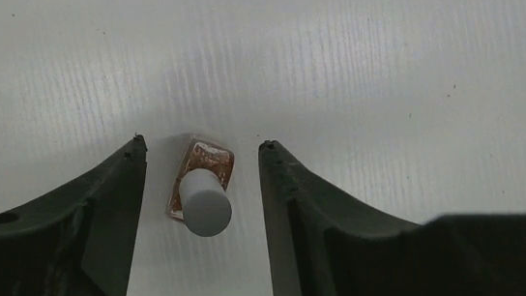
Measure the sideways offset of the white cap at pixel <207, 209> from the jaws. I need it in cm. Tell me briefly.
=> About 0.2 centimetres to the right, I think.
